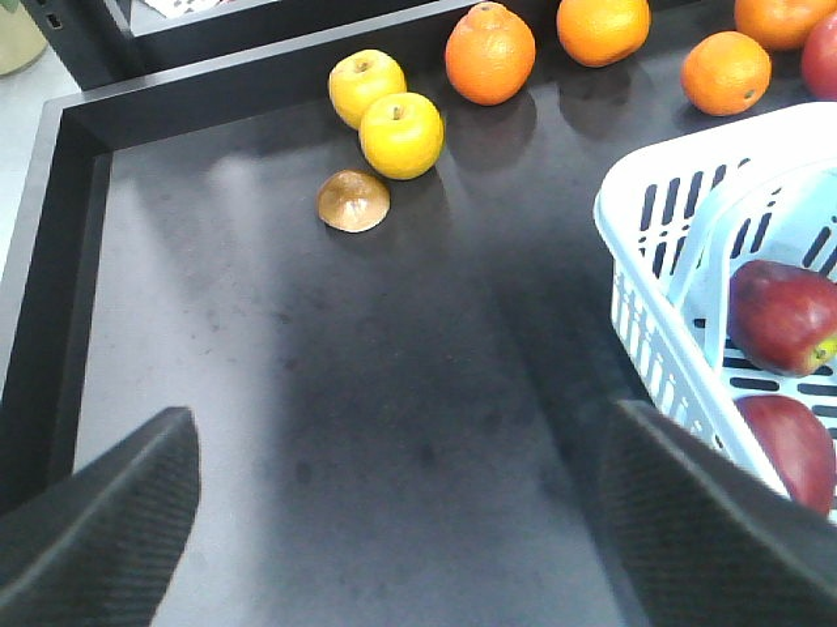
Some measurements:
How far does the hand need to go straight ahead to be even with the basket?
34.8 cm

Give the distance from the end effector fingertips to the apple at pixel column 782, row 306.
39.9 cm

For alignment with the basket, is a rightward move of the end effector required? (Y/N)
Y

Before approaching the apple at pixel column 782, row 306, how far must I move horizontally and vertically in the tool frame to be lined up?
right by 25.4 cm, down by 9.9 cm

